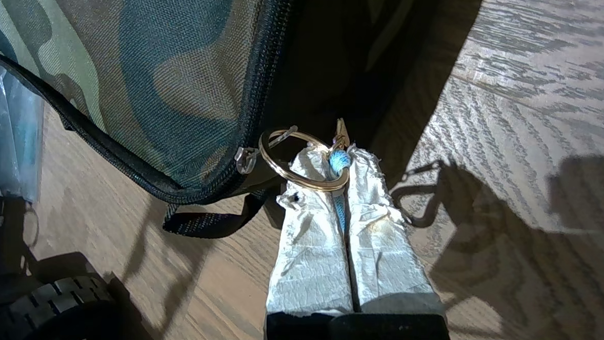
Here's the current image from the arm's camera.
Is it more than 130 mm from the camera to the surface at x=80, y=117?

yes

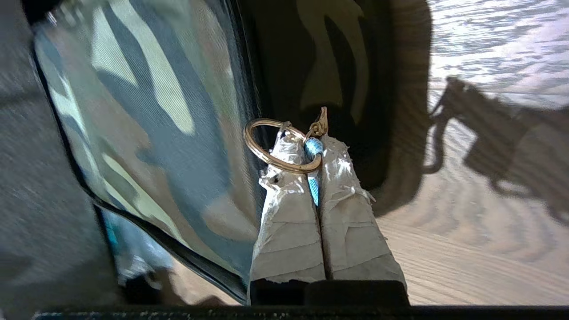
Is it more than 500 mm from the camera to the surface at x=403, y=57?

no

